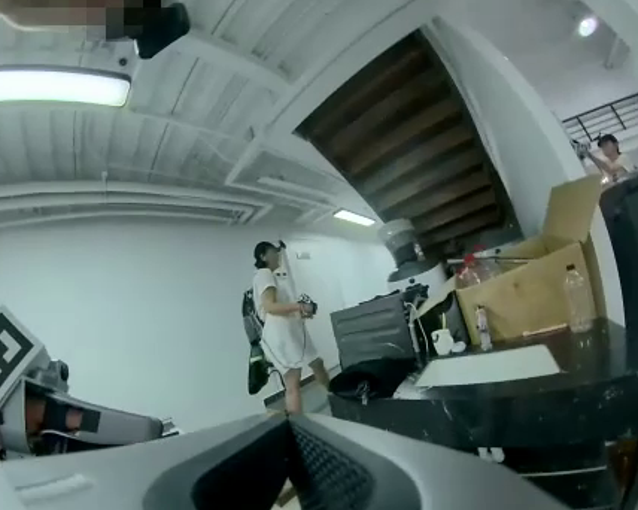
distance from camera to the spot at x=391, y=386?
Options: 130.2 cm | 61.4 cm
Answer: 61.4 cm
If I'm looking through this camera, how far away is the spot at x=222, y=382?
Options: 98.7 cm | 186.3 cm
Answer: 186.3 cm
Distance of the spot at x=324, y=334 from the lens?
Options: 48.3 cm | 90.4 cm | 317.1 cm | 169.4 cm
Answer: 317.1 cm
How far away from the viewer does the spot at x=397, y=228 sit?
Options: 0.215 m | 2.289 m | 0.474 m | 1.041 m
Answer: 2.289 m
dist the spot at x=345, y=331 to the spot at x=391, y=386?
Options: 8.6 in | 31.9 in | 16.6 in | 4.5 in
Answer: 31.9 in
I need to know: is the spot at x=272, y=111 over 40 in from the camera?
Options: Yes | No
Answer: Yes
